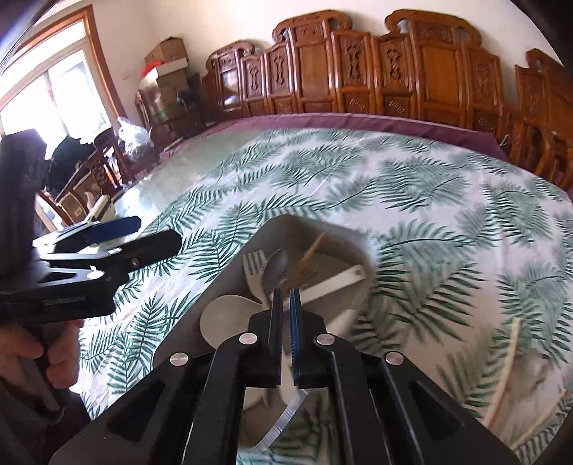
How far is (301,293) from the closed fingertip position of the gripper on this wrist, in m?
0.070

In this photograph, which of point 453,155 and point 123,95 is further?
point 123,95

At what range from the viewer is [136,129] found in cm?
138.3

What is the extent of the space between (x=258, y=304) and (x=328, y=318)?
0.068 metres

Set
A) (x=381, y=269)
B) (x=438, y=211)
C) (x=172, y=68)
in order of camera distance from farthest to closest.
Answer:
(x=172, y=68) > (x=438, y=211) > (x=381, y=269)

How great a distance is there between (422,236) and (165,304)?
1.133ft

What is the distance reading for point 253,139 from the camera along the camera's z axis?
62.5 centimetres

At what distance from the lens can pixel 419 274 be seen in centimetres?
20.6

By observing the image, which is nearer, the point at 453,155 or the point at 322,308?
the point at 322,308

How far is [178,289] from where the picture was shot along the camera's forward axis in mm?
269

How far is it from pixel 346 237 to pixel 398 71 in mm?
1123

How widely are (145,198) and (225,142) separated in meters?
0.325

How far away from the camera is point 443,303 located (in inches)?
6.88

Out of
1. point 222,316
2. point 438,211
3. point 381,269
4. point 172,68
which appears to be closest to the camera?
point 222,316

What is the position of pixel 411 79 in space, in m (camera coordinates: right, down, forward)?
(0.621, -0.800, 0.729)

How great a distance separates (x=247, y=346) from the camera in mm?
74

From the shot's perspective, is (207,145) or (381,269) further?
(207,145)

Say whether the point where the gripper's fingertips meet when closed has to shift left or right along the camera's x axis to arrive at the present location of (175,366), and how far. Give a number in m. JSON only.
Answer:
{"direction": "left", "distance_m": 0.039}

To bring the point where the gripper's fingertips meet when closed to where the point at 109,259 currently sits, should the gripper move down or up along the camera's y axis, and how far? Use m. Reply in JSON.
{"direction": "up", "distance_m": 0.027}

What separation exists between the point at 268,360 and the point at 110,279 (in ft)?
0.288

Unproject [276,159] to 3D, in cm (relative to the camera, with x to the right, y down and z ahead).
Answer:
(-1.9, -18.5, 47.3)

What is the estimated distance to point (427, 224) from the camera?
248 mm

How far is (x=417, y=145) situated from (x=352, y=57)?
0.875 meters

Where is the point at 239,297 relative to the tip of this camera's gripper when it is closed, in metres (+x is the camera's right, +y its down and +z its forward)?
(-0.045, 0.017, 0.076)

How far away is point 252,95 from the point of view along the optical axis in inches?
51.26

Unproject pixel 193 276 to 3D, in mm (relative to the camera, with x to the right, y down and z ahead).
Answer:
(-124, 48, 281)

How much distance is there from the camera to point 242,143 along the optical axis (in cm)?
62.8
